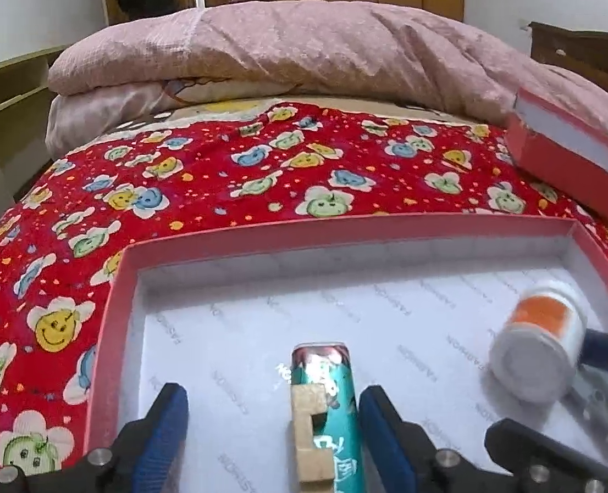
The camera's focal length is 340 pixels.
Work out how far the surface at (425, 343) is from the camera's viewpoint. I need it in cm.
approx. 14.0 centimeters
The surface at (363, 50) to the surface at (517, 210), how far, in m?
approx. 0.456 meters
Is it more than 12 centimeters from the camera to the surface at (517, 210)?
yes
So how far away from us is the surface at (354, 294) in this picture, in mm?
approx. 157 millimeters
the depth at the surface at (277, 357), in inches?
approx. 5.1 inches
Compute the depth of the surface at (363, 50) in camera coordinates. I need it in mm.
approx. 543 millimeters
